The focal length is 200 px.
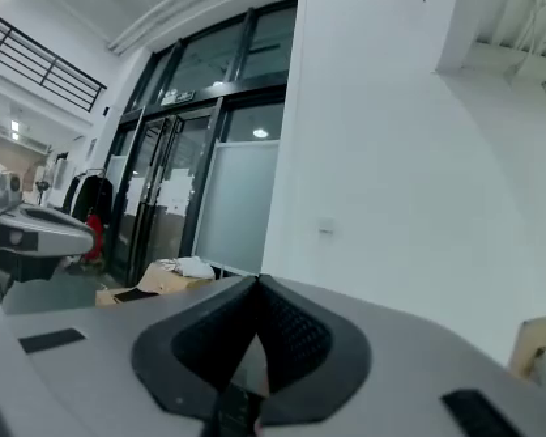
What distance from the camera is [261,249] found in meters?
1.724

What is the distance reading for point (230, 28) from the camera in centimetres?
242.4

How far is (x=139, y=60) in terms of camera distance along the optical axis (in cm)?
287.3

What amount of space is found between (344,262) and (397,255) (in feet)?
0.997

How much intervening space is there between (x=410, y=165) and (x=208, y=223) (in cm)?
180.3

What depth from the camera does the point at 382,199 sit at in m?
1.070

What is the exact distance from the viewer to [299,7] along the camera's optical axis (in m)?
1.436

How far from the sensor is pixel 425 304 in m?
0.928

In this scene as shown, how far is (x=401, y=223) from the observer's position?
101.9cm

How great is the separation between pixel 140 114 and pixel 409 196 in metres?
3.905

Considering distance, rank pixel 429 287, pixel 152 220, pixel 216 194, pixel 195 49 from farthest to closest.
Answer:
1. pixel 195 49
2. pixel 152 220
3. pixel 216 194
4. pixel 429 287

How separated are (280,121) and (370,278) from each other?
1.583 metres

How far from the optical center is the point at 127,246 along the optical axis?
242.9 cm

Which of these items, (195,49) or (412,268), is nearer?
(412,268)

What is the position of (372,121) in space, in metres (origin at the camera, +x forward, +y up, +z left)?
(1.112, 0.618, -0.671)

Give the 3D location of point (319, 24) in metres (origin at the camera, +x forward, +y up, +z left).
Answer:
(1.319, 1.855, -0.484)

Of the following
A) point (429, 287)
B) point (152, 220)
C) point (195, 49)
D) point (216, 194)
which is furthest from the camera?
point (195, 49)

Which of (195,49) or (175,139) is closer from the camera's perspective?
(175,139)

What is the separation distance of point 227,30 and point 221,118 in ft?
7.121

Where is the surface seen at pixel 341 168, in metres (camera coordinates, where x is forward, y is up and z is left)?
(1.172, 0.307, -0.436)

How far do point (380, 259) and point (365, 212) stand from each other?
0.282 m

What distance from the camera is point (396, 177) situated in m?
1.044

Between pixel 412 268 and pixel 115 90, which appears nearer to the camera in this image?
pixel 412 268
